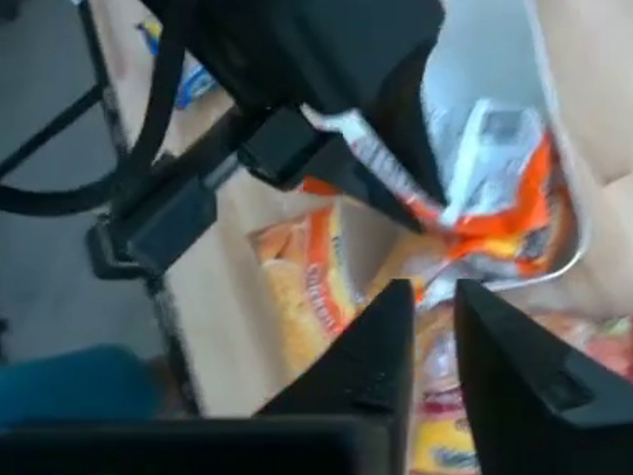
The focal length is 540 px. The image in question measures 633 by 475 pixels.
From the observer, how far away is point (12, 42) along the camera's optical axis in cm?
239.3

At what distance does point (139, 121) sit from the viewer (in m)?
0.55

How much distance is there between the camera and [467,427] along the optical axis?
310 mm

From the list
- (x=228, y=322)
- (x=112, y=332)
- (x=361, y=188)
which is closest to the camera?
(x=361, y=188)

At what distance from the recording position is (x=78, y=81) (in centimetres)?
209.6

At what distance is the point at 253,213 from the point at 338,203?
0.324 feet

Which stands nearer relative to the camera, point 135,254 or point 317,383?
point 317,383

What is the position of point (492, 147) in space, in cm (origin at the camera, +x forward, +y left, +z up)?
(28.0, -9.6, 4.9)

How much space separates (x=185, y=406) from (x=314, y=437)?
19.01 inches

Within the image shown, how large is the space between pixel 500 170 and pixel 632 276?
0.11 m

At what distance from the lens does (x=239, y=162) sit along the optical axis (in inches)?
7.96

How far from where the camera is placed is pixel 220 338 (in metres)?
0.47

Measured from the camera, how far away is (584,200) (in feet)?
1.04

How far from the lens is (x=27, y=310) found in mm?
2119

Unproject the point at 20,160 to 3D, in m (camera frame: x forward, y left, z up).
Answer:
(2.254, 1.146, 0.304)

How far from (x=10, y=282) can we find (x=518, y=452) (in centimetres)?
243.7

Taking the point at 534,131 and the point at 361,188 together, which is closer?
the point at 361,188

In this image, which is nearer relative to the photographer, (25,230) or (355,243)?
(355,243)

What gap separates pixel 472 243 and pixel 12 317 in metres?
2.27

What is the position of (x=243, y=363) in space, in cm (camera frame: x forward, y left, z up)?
(45.5, 5.8, -10.3)

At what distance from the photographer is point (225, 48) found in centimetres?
18.1

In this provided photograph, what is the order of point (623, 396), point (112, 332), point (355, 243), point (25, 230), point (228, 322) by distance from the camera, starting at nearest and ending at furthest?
1. point (623, 396)
2. point (355, 243)
3. point (228, 322)
4. point (112, 332)
5. point (25, 230)

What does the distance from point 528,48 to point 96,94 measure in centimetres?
196.6
